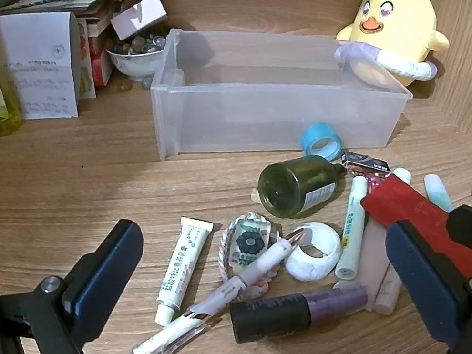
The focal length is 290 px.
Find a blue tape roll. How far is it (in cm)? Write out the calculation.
Location: (318, 141)
Edge pixels: (302, 136), (341, 144)
Size in the image = √((341 − 302)² + (144 − 136)²) = 40 px
Physical size ≈ 4.1 cm
Depth = focal length × physical size ÷ size in the image = 290 × 4.1 ÷ 40 = 29.7 cm
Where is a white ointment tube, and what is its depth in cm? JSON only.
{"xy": [194, 234], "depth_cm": 19.8}
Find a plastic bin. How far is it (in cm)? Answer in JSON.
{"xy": [223, 92], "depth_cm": 23.5}
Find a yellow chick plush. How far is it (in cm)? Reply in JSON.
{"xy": [395, 18], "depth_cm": 38.0}
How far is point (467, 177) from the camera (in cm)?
29.4
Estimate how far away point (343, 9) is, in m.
0.488
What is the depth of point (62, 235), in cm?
17.9
